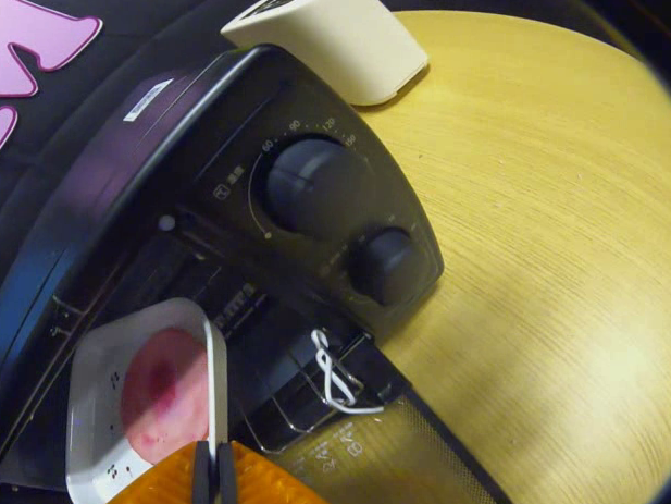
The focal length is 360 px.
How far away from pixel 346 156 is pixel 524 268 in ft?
0.510

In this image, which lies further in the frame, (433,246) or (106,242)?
(433,246)

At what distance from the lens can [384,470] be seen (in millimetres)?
177

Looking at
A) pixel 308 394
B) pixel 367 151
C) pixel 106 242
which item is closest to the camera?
pixel 106 242

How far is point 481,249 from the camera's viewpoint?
0.762 ft

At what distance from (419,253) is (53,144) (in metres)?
0.640

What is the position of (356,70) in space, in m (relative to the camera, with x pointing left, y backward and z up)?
(-0.038, -0.323, 0.211)

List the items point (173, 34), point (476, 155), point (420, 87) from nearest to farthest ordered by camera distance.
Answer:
point (476, 155) → point (420, 87) → point (173, 34)

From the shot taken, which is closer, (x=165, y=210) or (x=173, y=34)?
(x=165, y=210)

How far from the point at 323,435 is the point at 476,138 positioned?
0.957 feet

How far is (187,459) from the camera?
0.343ft

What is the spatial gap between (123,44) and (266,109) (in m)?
0.636

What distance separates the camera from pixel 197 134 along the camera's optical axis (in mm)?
95

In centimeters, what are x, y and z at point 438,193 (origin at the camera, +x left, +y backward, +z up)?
(-8.5, -27.6, 5.4)

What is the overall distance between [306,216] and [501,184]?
0.638 ft

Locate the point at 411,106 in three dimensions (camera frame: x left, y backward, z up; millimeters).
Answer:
(-93, -348, 177)

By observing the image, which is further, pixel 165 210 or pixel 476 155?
pixel 476 155

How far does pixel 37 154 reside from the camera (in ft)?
1.469

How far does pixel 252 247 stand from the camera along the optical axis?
122 millimetres

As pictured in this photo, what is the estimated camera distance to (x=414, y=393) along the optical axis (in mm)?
200

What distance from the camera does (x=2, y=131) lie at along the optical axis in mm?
387

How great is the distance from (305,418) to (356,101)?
36.3 cm

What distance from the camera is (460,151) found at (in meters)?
0.284
